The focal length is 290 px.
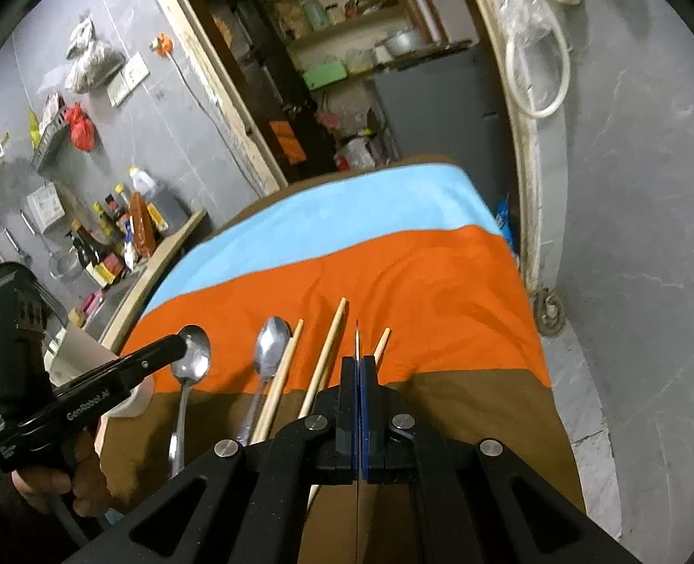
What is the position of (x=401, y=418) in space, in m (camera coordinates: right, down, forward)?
(0.017, 0.042, 0.080)

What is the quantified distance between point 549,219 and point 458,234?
0.718 m

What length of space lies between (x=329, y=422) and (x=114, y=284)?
3.269 feet

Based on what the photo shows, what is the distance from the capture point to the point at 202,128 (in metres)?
0.616

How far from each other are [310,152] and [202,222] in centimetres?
82.6

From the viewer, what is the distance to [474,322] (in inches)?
7.37

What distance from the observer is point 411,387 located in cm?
16.7

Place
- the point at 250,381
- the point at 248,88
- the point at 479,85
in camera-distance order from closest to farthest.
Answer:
the point at 250,381
the point at 248,88
the point at 479,85

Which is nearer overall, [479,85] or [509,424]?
[509,424]

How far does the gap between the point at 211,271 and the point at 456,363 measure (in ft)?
1.127

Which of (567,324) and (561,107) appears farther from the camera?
(567,324)

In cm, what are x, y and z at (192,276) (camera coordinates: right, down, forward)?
(-23.6, -1.0, 39.2)

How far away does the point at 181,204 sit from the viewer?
2.529ft

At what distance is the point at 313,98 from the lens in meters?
1.635

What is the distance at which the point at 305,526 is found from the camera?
0.380 ft

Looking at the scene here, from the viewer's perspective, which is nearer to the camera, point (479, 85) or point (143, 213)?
point (143, 213)

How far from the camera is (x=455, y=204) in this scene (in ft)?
0.954

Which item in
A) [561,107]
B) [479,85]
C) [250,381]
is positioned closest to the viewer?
[250,381]

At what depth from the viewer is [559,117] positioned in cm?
49.3

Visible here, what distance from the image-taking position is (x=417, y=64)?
0.767 metres

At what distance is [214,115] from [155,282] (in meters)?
0.448

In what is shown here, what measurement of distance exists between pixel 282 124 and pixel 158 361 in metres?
1.436

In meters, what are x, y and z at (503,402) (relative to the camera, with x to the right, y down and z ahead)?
(0.092, 0.070, 0.139)
